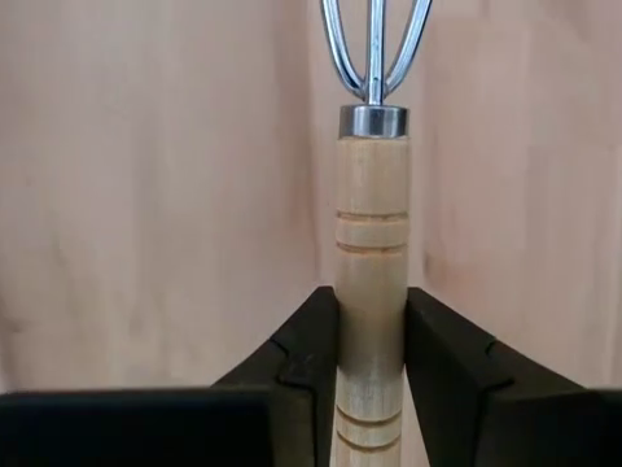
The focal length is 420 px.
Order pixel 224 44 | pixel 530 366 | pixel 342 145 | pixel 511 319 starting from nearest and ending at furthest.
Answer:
pixel 530 366 → pixel 342 145 → pixel 224 44 → pixel 511 319

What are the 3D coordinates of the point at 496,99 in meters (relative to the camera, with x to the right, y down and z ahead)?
(0.078, -0.056, 0.172)

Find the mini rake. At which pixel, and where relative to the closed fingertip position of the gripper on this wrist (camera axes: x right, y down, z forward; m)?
(371,222), offset (-0.003, -0.022, -0.020)

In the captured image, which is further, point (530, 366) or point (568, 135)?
point (568, 135)

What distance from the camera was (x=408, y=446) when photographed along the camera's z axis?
0.193 meters

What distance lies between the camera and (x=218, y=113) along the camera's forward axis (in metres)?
0.169

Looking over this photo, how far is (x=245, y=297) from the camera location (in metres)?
0.180

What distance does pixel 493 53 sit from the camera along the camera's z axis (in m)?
0.170

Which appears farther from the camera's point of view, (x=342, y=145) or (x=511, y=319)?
(x=511, y=319)

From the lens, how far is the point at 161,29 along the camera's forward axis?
164 millimetres

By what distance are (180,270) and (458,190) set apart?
0.400 feet

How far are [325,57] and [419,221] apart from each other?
77mm

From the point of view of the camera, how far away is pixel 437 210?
178 mm

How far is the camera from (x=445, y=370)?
70 mm

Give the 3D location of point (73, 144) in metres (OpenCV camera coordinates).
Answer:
(-0.093, -0.035, 0.169)

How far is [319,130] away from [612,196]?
135 mm

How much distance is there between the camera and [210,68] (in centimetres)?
16.6
